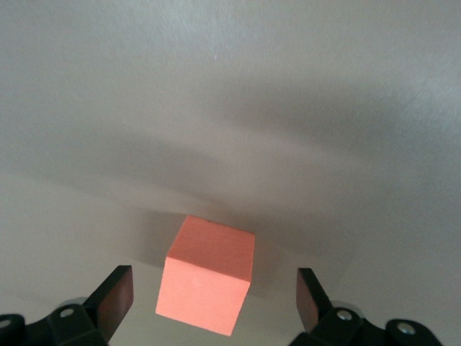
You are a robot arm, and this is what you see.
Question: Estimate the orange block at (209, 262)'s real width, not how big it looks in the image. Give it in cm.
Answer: 6.2 cm

